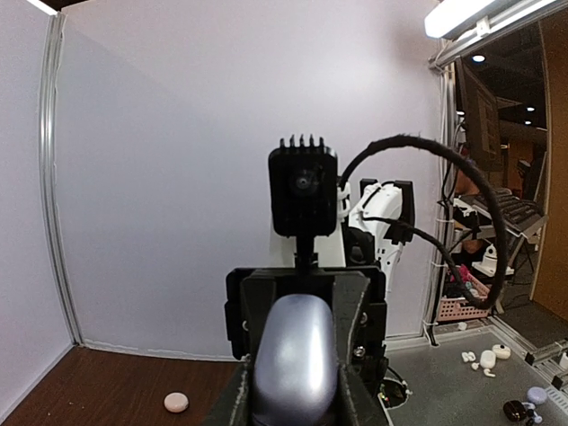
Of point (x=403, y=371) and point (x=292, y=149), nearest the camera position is point (x=292, y=149).
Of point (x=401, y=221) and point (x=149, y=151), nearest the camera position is point (x=401, y=221).
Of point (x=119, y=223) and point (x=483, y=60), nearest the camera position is point (x=119, y=223).
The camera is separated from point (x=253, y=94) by 64.0 centimetres.
